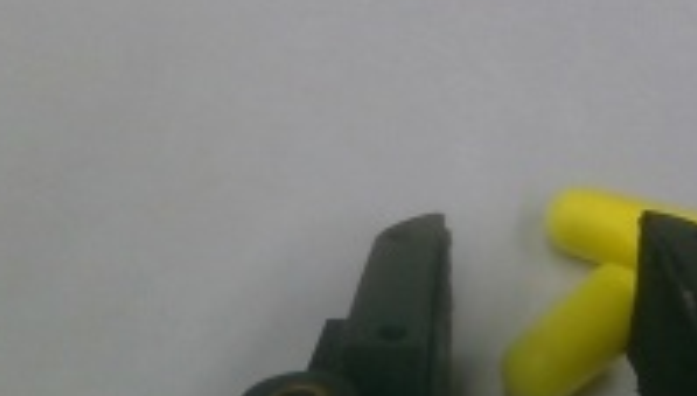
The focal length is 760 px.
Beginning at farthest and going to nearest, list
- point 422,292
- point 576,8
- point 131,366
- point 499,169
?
1. point 576,8
2. point 499,169
3. point 131,366
4. point 422,292

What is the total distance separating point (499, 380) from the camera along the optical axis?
0.365 feet

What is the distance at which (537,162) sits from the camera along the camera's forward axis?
0.133 metres

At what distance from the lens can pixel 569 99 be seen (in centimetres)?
14.1

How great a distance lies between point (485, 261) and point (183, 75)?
0.063 m

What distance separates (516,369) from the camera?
108 mm

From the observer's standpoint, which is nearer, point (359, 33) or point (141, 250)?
point (141, 250)

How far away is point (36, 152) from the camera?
132 millimetres

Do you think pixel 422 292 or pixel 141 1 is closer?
pixel 422 292

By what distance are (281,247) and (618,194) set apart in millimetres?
59

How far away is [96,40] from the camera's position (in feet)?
0.477

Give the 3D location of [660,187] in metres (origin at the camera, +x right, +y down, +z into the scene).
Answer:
(0.056, -0.002, 0.131)

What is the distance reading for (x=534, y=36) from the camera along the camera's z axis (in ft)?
0.492

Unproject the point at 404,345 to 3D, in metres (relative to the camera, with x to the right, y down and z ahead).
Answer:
(0.005, 0.014, 0.071)

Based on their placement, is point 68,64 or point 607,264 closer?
point 607,264

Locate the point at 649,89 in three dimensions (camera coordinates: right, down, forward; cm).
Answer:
(5.9, -2.2, 14.4)

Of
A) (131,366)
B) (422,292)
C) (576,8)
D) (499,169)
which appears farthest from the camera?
(576,8)

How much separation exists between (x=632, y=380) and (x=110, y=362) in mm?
74

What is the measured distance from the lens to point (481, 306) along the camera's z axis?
0.118 metres

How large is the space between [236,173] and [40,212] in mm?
30

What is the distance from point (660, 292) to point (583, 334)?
0.017 meters

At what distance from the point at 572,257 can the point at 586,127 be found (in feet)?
0.094

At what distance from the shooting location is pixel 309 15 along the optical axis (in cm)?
15.1
